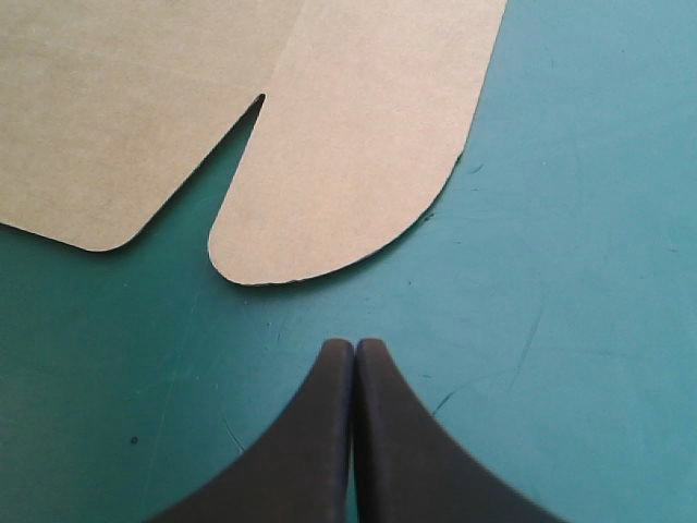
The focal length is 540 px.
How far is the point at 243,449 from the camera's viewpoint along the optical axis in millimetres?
216

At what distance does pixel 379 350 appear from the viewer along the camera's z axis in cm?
11.2

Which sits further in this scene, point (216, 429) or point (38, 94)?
point (38, 94)

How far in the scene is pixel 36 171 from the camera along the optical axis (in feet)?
0.874

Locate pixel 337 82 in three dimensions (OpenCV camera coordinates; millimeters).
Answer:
(-5, -79, 276)

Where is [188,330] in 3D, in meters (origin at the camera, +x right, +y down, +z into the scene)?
(-0.069, 0.041, 0.234)

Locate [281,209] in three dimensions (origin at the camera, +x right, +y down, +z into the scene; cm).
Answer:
(-3.1, -1.2, 25.0)

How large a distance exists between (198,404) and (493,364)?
12.3cm

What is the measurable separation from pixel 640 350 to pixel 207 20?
267mm

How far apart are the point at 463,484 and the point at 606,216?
0.209 meters

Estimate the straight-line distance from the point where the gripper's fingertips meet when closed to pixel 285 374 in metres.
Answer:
0.110

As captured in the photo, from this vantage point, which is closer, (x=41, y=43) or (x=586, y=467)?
(x=586, y=467)

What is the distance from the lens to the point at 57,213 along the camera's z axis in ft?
0.842

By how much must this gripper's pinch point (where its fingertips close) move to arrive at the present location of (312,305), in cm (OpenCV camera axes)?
(-1.7, -0.2, 11.3)

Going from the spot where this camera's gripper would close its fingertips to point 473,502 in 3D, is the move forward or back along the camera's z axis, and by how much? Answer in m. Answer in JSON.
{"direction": "back", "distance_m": 0.059}

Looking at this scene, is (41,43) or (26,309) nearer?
(26,309)

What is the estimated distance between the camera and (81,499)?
0.693 ft

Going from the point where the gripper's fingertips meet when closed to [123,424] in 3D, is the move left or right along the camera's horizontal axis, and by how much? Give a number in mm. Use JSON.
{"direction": "left", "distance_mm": 93}

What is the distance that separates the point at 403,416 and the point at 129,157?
0.224 metres

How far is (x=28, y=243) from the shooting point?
0.253 meters

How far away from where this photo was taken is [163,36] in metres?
0.294

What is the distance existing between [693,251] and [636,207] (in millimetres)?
29

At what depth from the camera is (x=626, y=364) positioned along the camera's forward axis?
0.221m

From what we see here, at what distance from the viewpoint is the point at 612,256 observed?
23.8cm

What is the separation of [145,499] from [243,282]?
0.092 m
